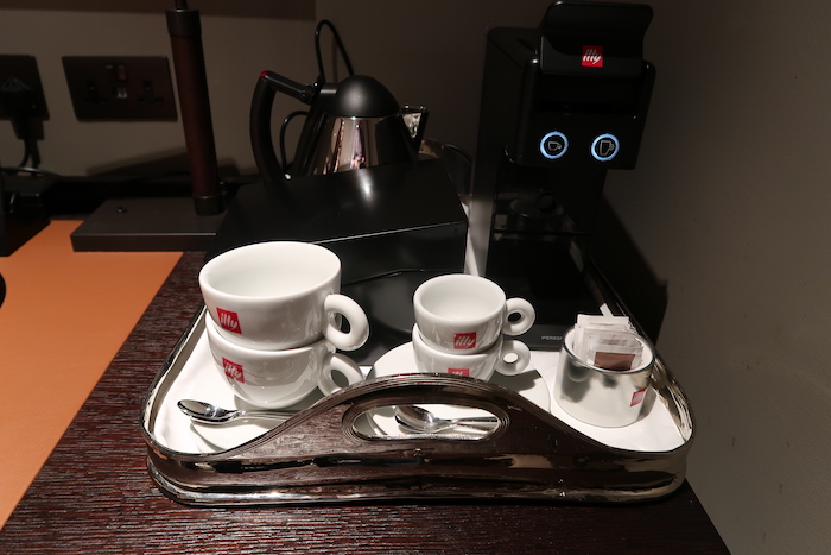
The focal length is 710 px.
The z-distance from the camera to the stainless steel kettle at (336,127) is 66 centimeters.
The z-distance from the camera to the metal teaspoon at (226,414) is 46 centimeters.
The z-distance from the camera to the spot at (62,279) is 67 centimeters.
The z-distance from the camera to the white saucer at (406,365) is 50 centimeters.
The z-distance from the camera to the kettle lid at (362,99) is 66 centimeters.
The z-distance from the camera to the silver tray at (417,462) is 43 centimeters.
